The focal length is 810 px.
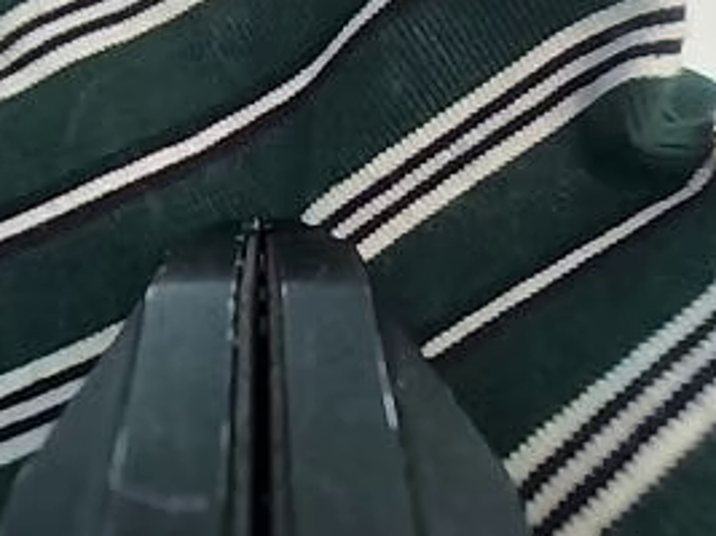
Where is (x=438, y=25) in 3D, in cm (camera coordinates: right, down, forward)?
(1.0, -3.1, 10.5)

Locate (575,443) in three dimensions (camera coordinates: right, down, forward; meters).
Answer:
(0.021, 0.017, 0.086)

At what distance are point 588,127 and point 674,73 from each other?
13mm

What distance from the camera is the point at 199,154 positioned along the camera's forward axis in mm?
102

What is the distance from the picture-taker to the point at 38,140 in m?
0.099

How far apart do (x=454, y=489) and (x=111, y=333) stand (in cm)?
4.5

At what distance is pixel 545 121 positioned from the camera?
104 millimetres

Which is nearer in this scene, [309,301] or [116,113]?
[309,301]

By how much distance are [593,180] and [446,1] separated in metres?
0.029

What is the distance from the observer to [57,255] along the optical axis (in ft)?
0.310

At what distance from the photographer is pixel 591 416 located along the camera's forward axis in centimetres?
8.7

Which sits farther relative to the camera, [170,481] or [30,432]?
[30,432]

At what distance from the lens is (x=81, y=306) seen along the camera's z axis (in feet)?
0.304

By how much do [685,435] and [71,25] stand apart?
3.46 inches

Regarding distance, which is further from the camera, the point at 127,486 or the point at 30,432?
the point at 30,432

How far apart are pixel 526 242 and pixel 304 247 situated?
3.1 cm

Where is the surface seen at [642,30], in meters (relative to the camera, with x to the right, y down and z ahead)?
(0.034, -0.029, 0.105)

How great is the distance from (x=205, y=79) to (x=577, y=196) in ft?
0.162

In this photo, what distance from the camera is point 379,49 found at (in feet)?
0.348

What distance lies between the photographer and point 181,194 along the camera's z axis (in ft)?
0.328

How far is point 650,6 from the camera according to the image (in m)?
0.105
